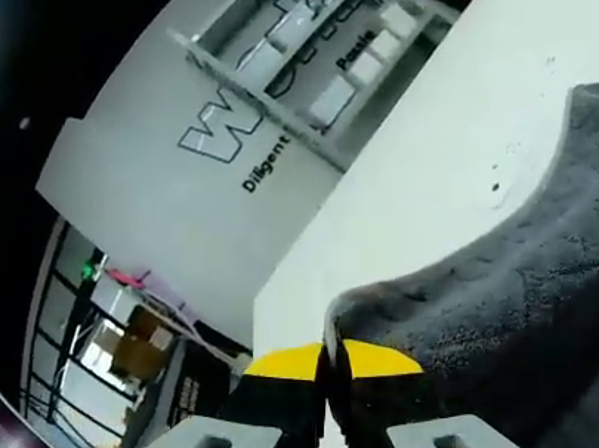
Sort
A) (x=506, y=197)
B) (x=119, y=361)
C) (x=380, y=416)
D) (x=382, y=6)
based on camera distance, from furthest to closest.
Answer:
(x=119, y=361) → (x=382, y=6) → (x=506, y=197) → (x=380, y=416)

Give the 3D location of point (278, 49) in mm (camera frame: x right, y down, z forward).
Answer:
(-177, -1274, 2047)

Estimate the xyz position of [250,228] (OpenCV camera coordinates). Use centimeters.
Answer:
(-38.8, 3.7, 246.9)

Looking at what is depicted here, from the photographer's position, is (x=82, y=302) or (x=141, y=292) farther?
(x=82, y=302)

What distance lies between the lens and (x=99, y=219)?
7.102 ft

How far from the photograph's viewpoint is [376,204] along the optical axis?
569 millimetres

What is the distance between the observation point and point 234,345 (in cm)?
247.6

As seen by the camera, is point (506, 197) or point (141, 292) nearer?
point (506, 197)

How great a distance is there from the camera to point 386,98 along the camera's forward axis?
2318mm

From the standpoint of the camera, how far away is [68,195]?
2073mm

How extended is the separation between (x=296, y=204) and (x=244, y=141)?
657 mm

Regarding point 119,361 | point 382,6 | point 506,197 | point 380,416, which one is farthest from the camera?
point 119,361

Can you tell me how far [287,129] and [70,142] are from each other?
1.876m

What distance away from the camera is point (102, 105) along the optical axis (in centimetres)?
213.0

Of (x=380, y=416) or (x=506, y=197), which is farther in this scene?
(x=506, y=197)

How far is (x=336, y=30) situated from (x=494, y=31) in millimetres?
2153

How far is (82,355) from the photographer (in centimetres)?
292.9

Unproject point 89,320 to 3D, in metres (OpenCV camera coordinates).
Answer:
(-2.446, 1.133, 2.904)

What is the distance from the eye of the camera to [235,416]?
0.067 metres

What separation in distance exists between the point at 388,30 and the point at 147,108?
2008 mm

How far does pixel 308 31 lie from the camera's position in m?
1.779

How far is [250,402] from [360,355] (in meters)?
0.041

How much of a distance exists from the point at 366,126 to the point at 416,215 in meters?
2.089
